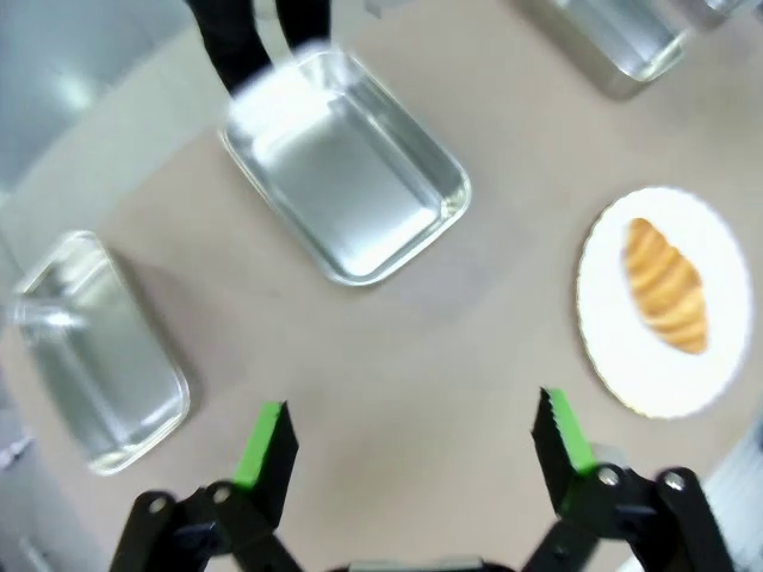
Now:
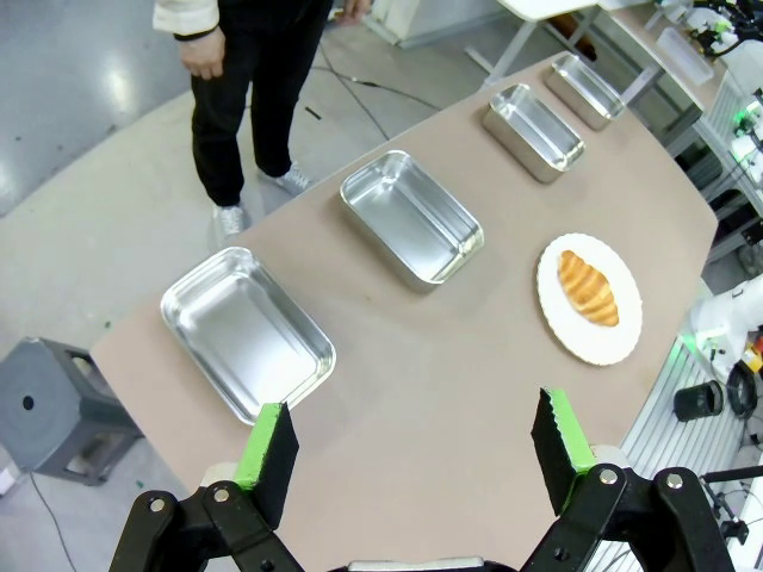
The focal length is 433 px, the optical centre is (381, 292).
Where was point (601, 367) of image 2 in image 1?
[664, 421]
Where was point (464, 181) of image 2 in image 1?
[472, 93]
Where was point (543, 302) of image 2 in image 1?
[581, 309]
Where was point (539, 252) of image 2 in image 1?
[593, 216]
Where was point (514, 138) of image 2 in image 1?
[565, 29]
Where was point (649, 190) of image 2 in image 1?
out of view
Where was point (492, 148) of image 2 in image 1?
[531, 41]
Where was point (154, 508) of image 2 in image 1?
on the gripper
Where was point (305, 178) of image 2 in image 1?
hidden
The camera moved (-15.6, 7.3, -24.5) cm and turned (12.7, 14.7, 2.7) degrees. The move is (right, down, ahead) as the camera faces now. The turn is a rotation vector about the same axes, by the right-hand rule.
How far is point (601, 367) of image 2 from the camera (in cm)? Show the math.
Match in image 1: (664, 421)
Lens distortion: too large to triangulate
Depth ≈ 61.9 cm
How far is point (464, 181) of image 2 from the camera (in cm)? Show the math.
Match in image 1: (472, 93)
Lens distortion: too large to triangulate
Depth ≈ 66.7 cm
